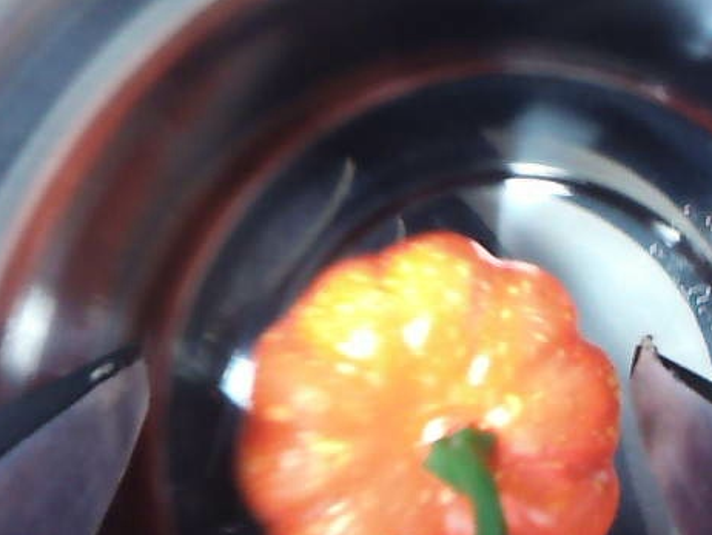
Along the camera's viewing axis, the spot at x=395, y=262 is 13.0cm out.
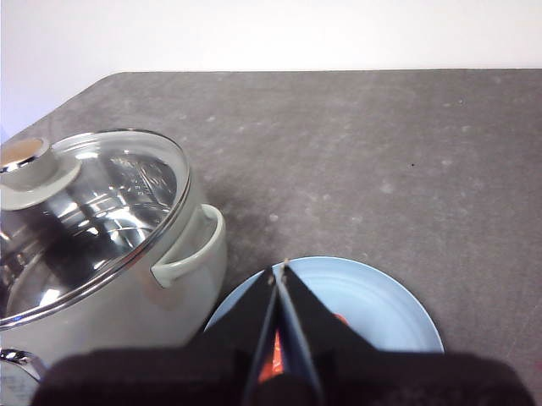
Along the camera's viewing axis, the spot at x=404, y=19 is 65.9cm out.
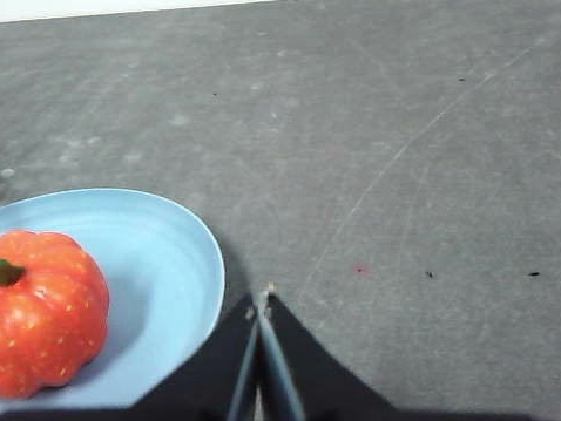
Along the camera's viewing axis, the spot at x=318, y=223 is 33.4cm out.
